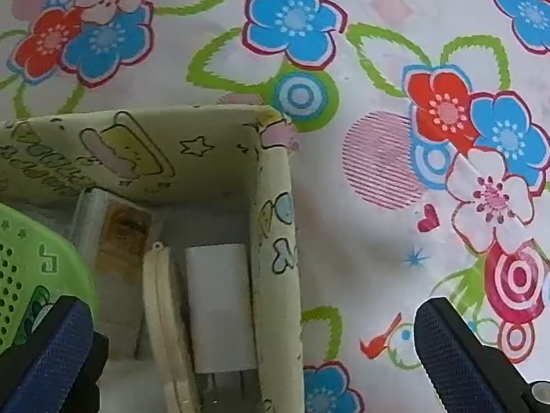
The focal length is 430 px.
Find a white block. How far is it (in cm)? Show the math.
Pixel: (221, 307)
Endpoints: (214, 245), (223, 373)
Apparent size = √((223 - 214)² + (373 - 245)²) = 128 px
Actual size ≈ 5.5 cm
Depth = focal length × actual size / apparent size = 430 × 5.5 / 128 = 18.5 cm
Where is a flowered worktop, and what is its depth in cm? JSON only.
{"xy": [396, 21], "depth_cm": 29.4}
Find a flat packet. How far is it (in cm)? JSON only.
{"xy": [120, 230], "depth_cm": 20.0}
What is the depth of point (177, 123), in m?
0.16
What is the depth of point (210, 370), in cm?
16.7
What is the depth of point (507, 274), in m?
0.23
